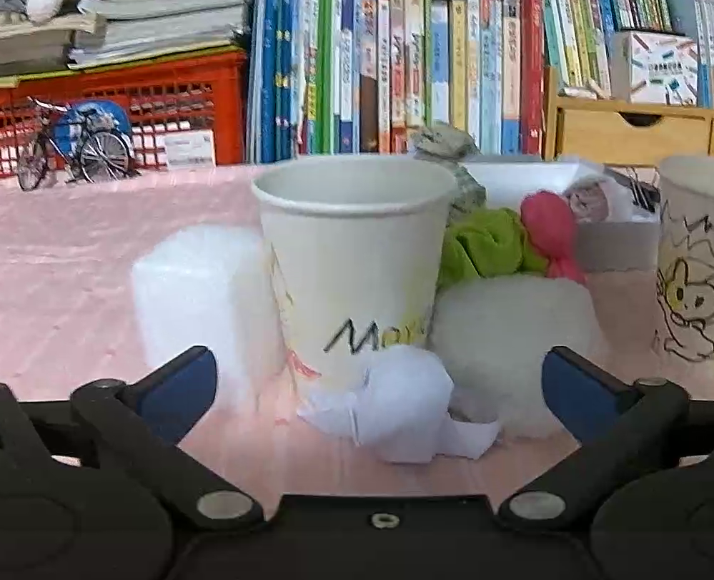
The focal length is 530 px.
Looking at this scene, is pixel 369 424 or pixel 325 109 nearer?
pixel 369 424

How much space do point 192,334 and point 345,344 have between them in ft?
0.186

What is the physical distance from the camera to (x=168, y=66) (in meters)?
0.517

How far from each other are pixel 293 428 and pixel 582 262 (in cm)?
21.3

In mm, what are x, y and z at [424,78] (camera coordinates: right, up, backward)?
(82, 256, -610)

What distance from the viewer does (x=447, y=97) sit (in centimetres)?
63.1

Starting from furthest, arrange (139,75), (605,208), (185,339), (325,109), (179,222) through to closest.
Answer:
(325,109) → (139,75) → (179,222) → (605,208) → (185,339)

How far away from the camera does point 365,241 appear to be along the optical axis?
0.166 metres

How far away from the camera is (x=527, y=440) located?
184mm

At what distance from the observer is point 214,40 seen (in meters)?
0.505

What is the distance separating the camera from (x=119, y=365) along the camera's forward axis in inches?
9.02

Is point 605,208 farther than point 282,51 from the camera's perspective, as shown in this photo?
No

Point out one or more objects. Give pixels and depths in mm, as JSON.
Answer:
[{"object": "white foam block", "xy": [206, 287], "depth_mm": 181}, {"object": "white paper cup", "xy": [356, 265], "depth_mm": 170}, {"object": "white fluffy ball", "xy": [513, 337], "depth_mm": 187}, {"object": "red crate", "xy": [155, 79], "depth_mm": 529}, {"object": "crumpled white tissue", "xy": [399, 405], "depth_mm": 165}, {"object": "drawing", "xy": [696, 302], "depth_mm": 200}]

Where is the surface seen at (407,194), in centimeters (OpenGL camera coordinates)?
(2.0, 3.8, -21.1)

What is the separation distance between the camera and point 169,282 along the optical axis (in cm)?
18.5

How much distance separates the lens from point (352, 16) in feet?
1.845

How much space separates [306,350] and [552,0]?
0.616 meters
